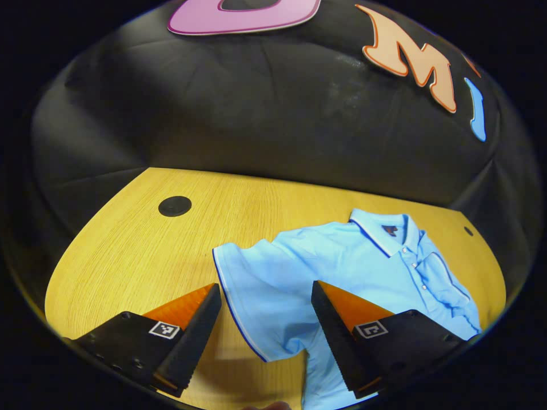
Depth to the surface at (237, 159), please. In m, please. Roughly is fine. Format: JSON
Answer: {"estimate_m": 0.36}
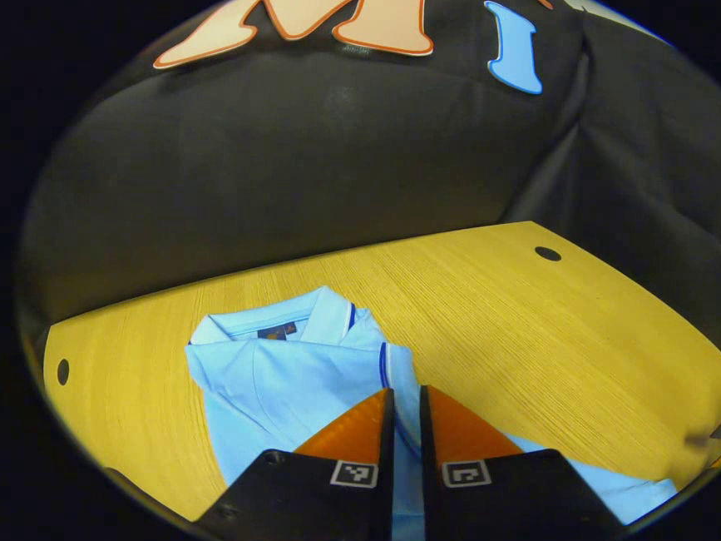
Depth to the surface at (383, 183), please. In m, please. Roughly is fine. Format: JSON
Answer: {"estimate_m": 0.36}
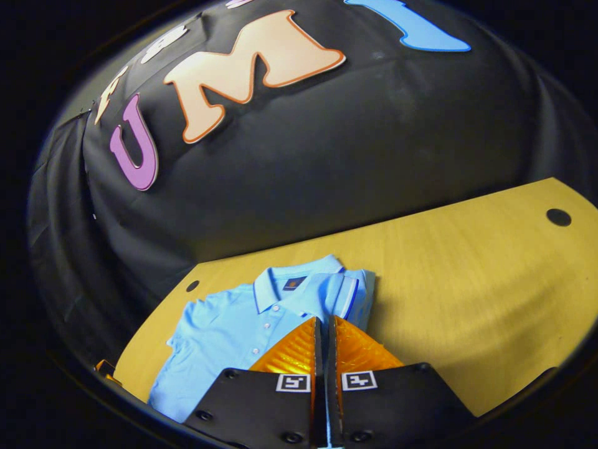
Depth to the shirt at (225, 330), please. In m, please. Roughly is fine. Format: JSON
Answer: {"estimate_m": 0.28}
